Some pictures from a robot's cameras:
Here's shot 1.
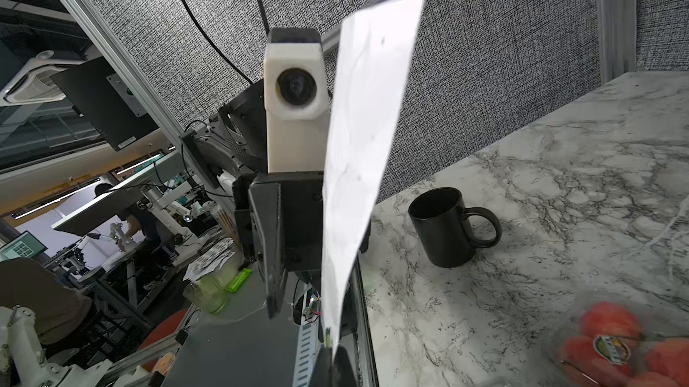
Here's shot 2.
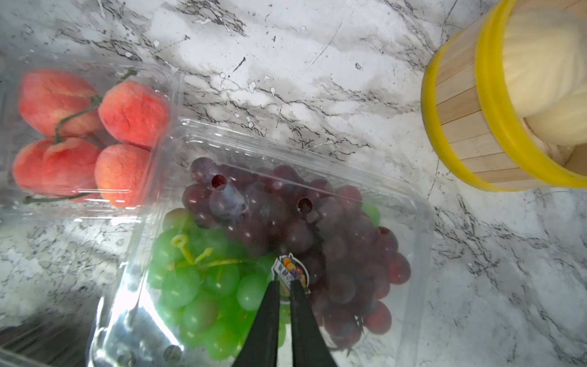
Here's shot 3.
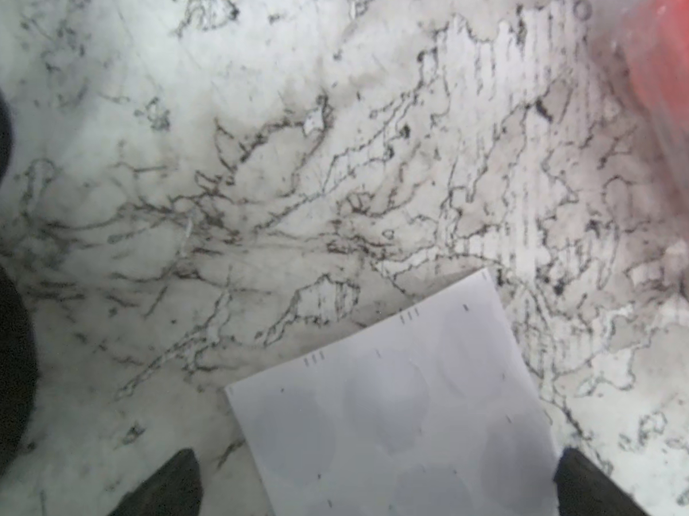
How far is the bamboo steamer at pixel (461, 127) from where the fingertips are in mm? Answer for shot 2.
201 mm
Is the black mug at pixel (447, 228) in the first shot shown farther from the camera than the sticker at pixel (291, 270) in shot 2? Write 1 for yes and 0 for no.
1
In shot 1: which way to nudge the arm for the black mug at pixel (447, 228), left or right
right
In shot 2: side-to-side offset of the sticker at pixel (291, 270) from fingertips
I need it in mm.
2 mm to the right
